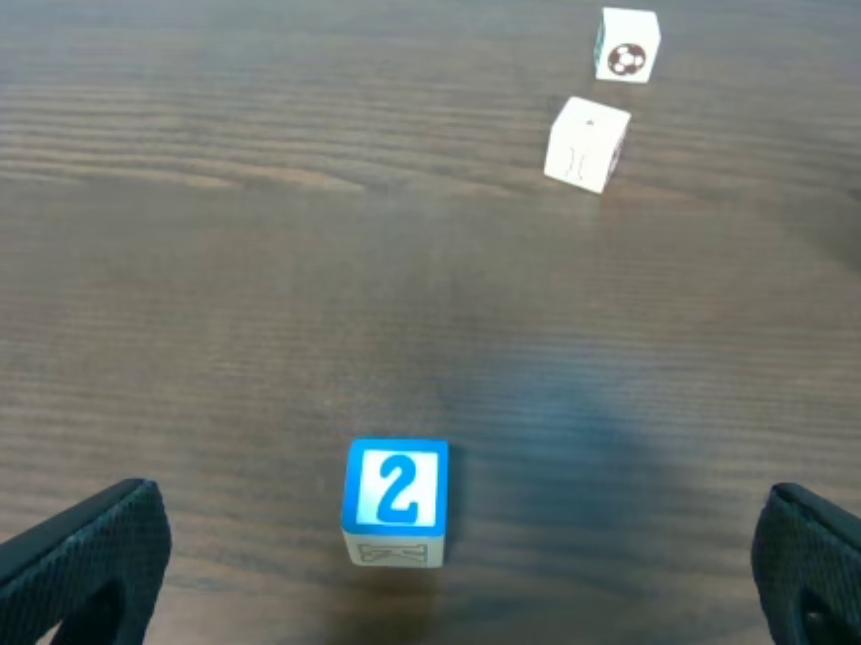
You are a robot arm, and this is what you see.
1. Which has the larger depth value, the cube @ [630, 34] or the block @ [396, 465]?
Of the cube @ [630, 34] and the block @ [396, 465], the more distant from the viewpoint is the cube.
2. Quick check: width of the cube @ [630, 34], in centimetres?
From the image, the width of the cube @ [630, 34] is estimated at 3.4 cm.
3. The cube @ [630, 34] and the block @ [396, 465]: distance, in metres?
The estimated distance from the block @ [396, 465] to the cube @ [630, 34] is 0.278 m.
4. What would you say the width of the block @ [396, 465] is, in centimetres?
A gripper closing on the block @ [396, 465] needs an opening of about 2.9 cm.
